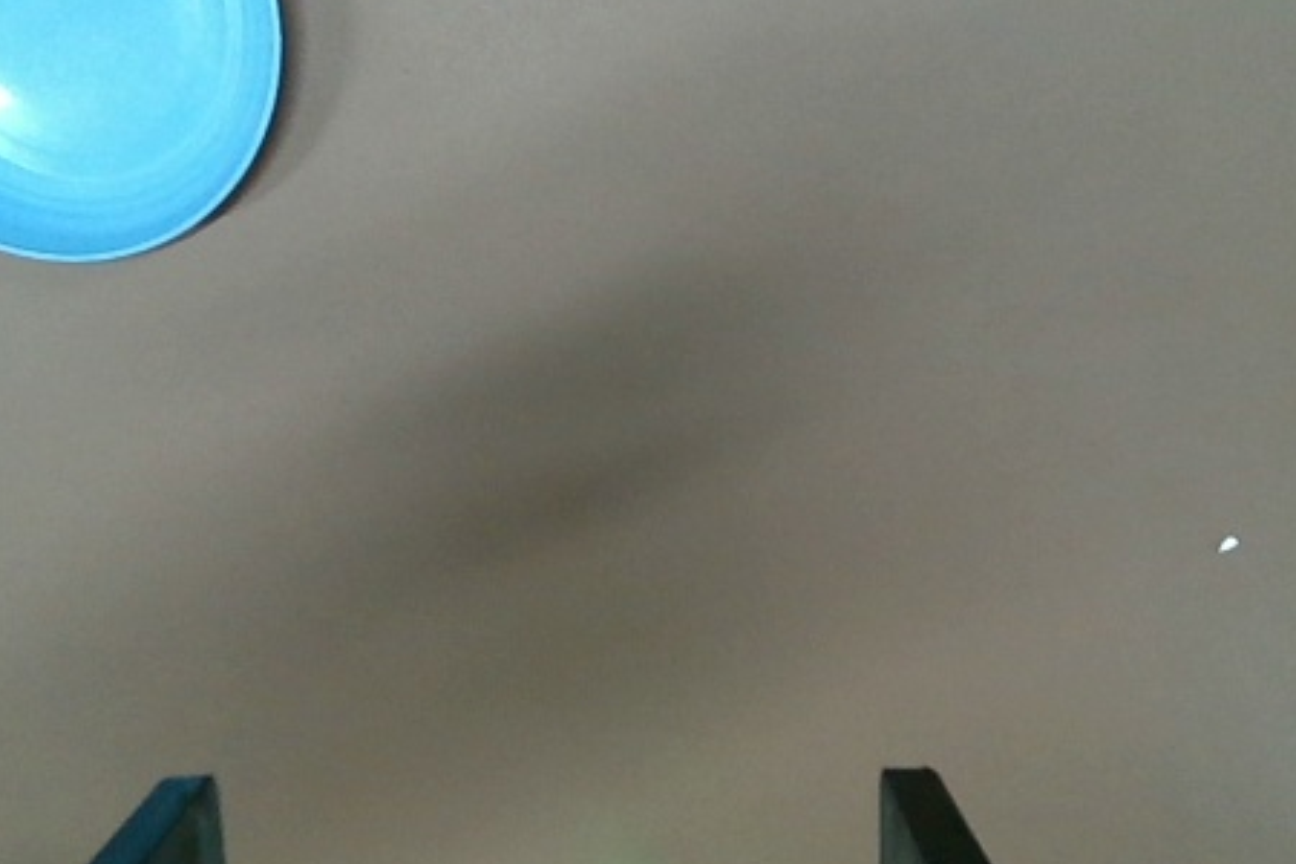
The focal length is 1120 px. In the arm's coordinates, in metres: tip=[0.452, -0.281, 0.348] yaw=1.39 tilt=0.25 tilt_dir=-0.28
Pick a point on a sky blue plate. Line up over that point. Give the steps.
Sky blue plate: at (27, 1)
Spot straight below the gripper: (613, 237)
Offset right in the image ≈ -0.238 m
Offset up in the image ≈ 0.103 m
Image right, in the arm's axes = (cos(yaw), sin(yaw)) = (cos(1.39), sin(1.39)) = (0.180, 0.984)
Image up, in the arm's axes = (-sin(yaw), cos(yaw)) = (-0.984, 0.180)
Move = offset right × image right + offset up × image up = -0.238 × (0.180, 0.984) + 0.103 × (-0.984, 0.180) = (-0.144, -0.216) m
Target = tip + move = (0.452, -0.281) + (-0.144, -0.216) = (0.308, -0.497) m
Distance to move = √((-0.144)² + (-0.216)²) = 0.260 m
Lined up before moving (within 0.02 m)? 0.260 ≥ 0.02, so no
